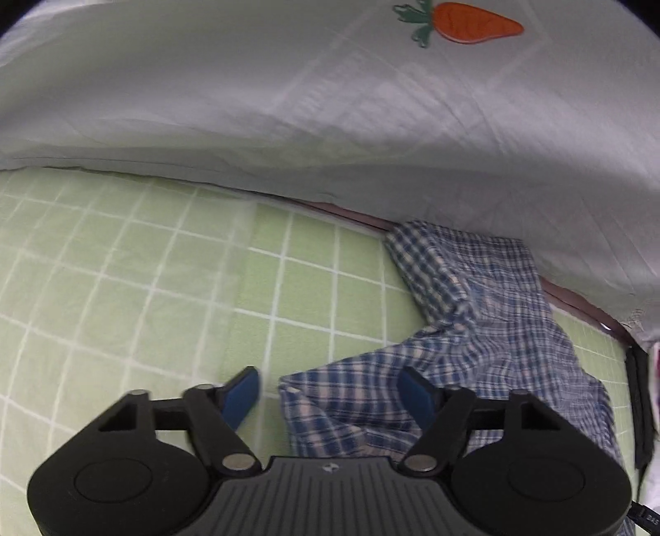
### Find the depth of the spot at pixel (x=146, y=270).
That's 6.3 inches.

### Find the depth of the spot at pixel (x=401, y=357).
That's 6.3 inches.

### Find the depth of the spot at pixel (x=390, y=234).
That's 9.4 inches.

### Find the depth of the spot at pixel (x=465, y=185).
That's 7.5 inches.

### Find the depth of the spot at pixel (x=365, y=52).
That's 4.6 inches.

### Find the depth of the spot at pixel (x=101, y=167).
That's 6.5 inches.

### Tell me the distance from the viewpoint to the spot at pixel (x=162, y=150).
Depth: 6.2 inches.

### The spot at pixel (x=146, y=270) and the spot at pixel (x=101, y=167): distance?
approx 3.9 inches

